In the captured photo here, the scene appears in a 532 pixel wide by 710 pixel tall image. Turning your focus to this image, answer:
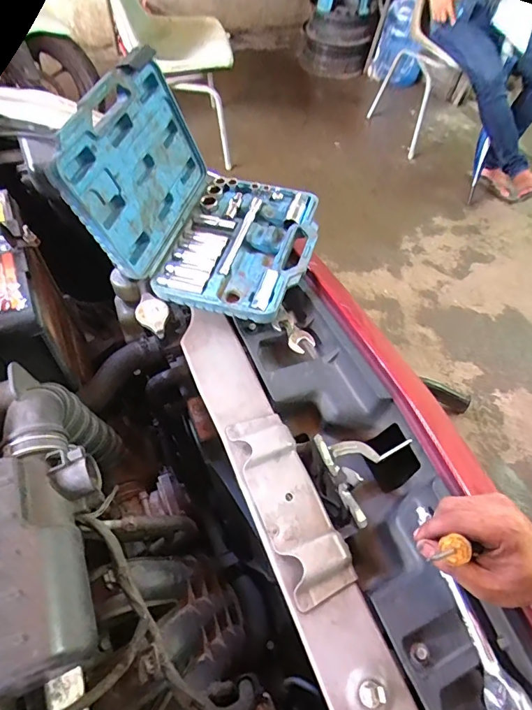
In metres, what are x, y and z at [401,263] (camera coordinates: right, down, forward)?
(0.526, -0.357, 1.740)

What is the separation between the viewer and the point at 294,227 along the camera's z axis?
629mm

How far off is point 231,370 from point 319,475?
161mm

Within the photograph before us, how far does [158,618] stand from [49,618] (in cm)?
17.3

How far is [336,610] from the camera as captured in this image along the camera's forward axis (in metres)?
0.41

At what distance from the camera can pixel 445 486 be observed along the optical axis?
479 mm

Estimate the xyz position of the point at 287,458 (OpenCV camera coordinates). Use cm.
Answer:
(2.4, 11.3, 48.9)

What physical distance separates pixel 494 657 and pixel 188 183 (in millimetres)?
663

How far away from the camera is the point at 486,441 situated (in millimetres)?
1377

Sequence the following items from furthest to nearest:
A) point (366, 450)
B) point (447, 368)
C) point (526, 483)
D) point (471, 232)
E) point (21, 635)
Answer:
1. point (471, 232)
2. point (447, 368)
3. point (526, 483)
4. point (366, 450)
5. point (21, 635)

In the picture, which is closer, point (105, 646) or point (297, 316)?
point (105, 646)

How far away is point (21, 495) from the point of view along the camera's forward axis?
0.38 metres

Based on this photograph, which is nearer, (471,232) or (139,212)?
(139,212)

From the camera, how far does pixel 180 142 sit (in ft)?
2.08

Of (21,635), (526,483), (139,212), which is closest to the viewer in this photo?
(21,635)

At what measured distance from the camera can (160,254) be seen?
0.61 metres

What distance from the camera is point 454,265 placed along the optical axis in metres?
1.77

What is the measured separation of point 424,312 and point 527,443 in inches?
21.50

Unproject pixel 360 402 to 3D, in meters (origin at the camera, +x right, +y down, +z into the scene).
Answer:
(0.115, 0.058, 0.541)

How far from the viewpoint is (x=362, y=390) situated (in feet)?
1.78

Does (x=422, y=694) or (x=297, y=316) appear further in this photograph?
(x=297, y=316)

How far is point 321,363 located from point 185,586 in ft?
1.00

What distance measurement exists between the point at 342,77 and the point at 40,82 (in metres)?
1.57
